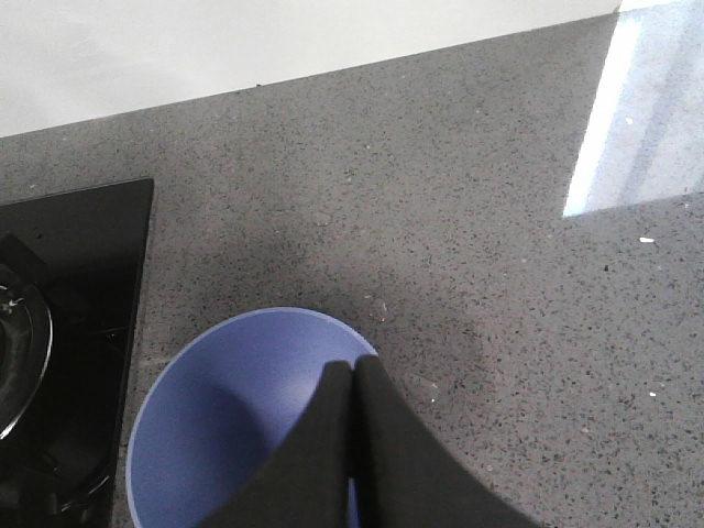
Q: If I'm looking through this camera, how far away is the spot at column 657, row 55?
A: ~500mm
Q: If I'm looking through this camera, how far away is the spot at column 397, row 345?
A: ~381mm
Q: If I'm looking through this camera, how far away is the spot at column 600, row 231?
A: ~407mm
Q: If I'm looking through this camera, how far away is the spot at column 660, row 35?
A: ~513mm
